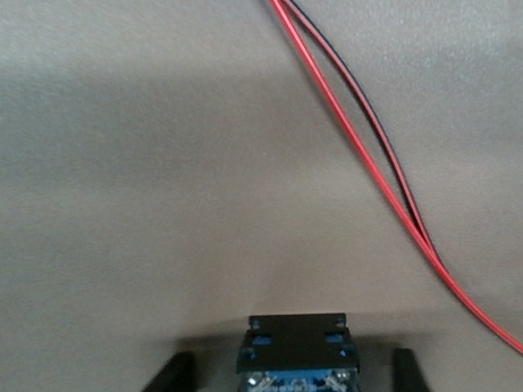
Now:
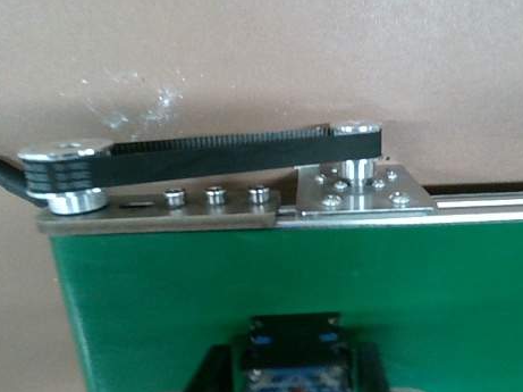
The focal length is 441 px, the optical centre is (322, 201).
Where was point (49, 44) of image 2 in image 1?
out of view
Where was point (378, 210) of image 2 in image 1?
out of view
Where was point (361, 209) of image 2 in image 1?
out of view
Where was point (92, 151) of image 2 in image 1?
out of view
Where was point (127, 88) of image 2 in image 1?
out of view
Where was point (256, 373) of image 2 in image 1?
moved
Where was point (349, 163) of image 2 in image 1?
out of view
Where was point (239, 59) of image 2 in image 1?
out of view
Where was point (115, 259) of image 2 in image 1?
out of view
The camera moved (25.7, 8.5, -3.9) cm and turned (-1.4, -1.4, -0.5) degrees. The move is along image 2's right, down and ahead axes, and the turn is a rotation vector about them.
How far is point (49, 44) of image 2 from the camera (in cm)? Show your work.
In image 1: out of view, so can't triangulate
Depth by eye: about 18.8 cm
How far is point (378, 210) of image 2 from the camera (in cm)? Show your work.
In image 1: out of view, so can't triangulate
Depth by eye: about 15.0 cm
